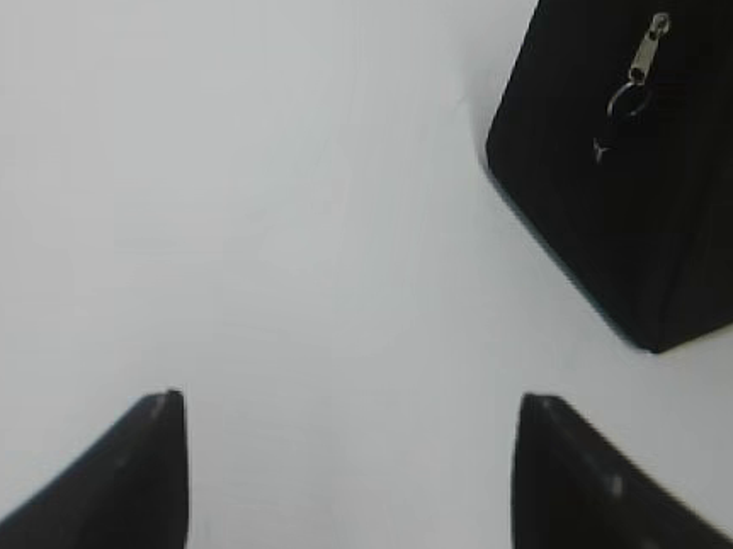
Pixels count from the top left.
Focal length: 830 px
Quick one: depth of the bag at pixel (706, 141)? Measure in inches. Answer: approximately 13.7 inches
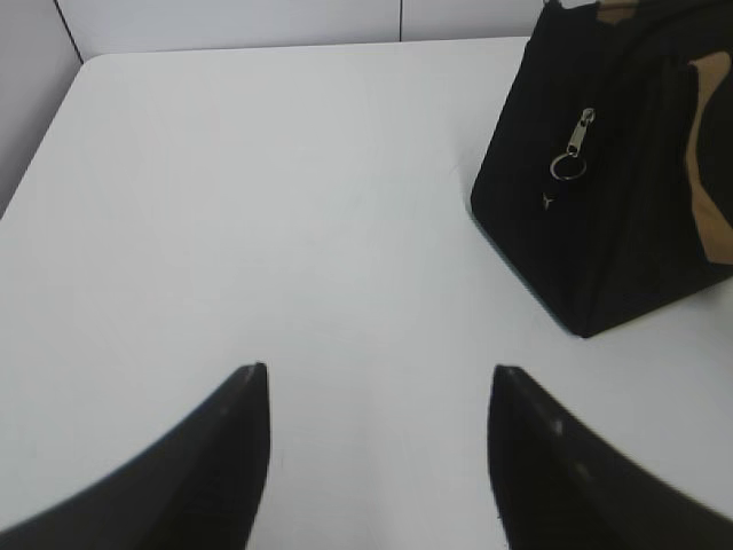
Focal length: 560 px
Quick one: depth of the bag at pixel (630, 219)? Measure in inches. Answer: approximately 13.8 inches
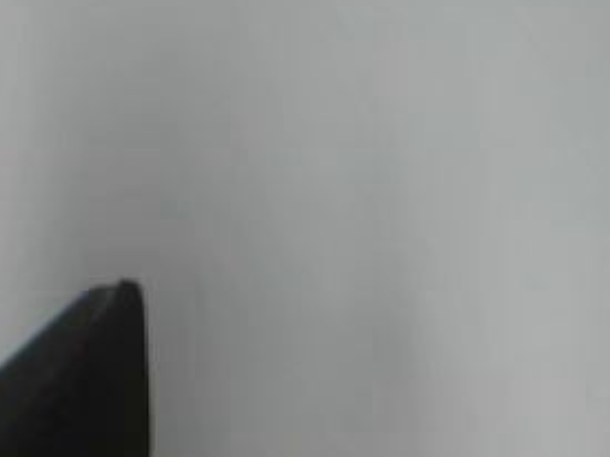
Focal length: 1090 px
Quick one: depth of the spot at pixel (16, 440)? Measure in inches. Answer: approximately 3.6 inches
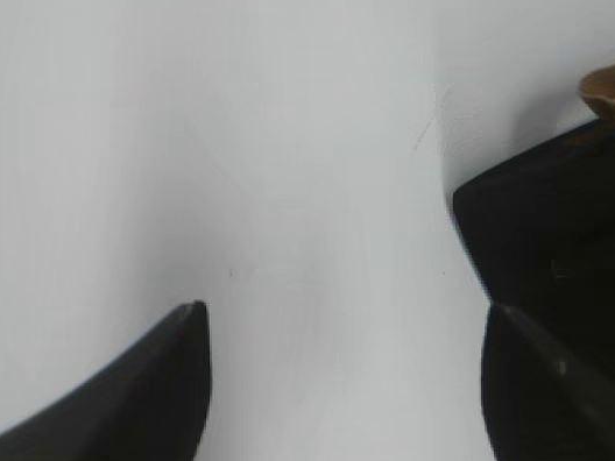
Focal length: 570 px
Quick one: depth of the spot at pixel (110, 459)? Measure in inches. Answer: approximately 3.0 inches
